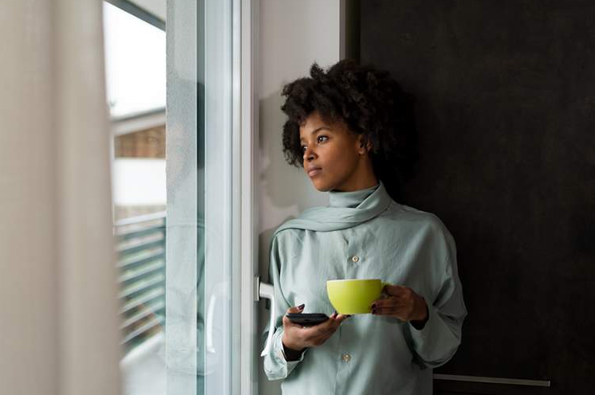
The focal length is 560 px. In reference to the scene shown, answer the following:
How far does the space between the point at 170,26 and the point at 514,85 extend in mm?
841

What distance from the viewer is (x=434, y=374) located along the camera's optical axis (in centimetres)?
145

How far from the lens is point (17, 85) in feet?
1.57

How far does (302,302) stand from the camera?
4.27ft

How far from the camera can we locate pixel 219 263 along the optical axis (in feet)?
4.54

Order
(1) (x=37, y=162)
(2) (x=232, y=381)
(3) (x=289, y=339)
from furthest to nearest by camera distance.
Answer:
(2) (x=232, y=381), (3) (x=289, y=339), (1) (x=37, y=162)

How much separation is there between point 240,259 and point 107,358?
0.95 meters

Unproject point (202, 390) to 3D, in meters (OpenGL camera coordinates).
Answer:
(-0.22, -0.44, -1.26)

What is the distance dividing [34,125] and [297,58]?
1110 mm

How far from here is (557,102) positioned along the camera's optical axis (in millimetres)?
1351

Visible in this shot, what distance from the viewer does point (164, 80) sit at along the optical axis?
40.5 inches

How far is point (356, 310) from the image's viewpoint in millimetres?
1109

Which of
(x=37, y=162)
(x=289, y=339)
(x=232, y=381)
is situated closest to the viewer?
(x=37, y=162)

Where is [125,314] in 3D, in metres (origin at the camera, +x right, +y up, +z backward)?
(-0.25, -0.17, -0.82)

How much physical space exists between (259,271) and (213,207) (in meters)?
0.29

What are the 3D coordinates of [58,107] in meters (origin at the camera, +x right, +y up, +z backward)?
(-0.22, 0.08, -0.51)

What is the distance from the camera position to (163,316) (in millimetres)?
1003

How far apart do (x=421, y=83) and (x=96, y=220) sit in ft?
3.56

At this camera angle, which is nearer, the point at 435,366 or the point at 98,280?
the point at 98,280

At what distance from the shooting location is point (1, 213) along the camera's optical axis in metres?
0.47

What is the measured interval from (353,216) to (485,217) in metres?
0.35

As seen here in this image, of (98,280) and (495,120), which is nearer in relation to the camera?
(98,280)
